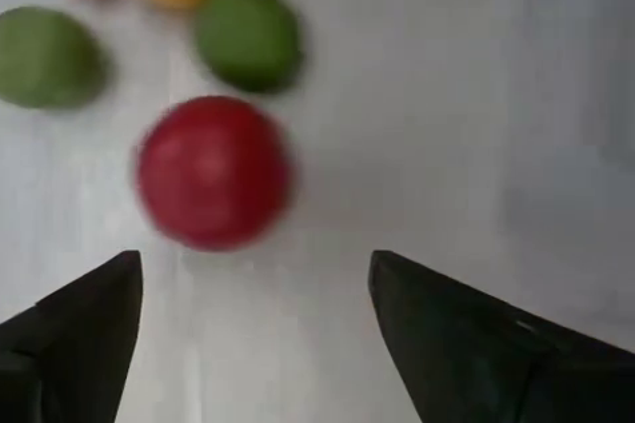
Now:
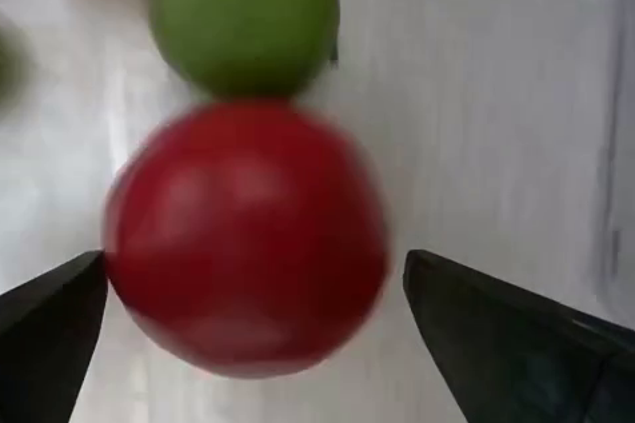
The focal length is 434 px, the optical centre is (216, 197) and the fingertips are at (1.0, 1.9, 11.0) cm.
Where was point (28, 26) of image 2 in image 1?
[119, 43]
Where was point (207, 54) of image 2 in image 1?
[224, 62]
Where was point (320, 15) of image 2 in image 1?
[288, 42]
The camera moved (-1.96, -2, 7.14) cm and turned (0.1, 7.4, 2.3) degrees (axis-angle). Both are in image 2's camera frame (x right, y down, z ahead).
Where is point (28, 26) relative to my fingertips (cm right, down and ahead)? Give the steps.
Match in image 1: (119, 43)
Lens distortion: small
Corrected for the turn = (119, 43) rotated by (-0.1, -7.4, -2.3) degrees = (52, 43)
Disparity in x = 52 - 28 = 24 px
Pixels from centre = 52 - 216 = -164 px
Depth = (focal length * move right - pixels from centre * move ahead) / disparity = (434 * (-1.96) - (-164) * 7.14) / 24 = (-850.64 - (-1170.96)) / 24 = 320.32 / 24 = 13.3 cm
Right of the camera = (x - centre x) * depth / focal length = (28 - 216) * 13.3 / 434 = -5.8 cm
Down from the camera = (y - centre y) * depth / focal length = (26 - 197) * 13.3 / 434 = -5.2 cm
From the fingertips = (right, down, depth) - fingertips = (-5.8, -5.2, 13.3) - (1.0, 1.9, 11.0) = (-6.8, -7.1, 2.3) cm
Between the fingers? no
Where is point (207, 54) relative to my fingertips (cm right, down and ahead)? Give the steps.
Match in image 1: (224, 62)
Lens distortion: small
Corrected for the turn = (224, 62) rotated by (-0.1, -7.4, -2.3) degrees = (162, 63)
Disparity in x = 162 - 207 = -45 px
Pixels from centre = 162 - 216 = -54 px
Depth = (focal length * move right - pixels from centre * move ahead) / disparity = (434 * (-1.96) - (-54) * 7.14) / (-45) = (-850.64 - (-385.56)) / (-45) = -465.08 / (-45) = 10.3 cm
Right of the camera = (x - centre x) * depth / focal length = (207 - 216) * 10.3 / 434 = -0.2 cm
Down from the camera = (y - centre y) * depth / focal length = (54 - 197) * 10.3 / 434 = -3.4 cm
From the fingertips = (right, down, depth) - fingertips = (-0.2, -3.4, 10.3) - (1.0, 1.9, 11.0) = (-1.2, -5.3, -0.7) cm
Between the fingers? no
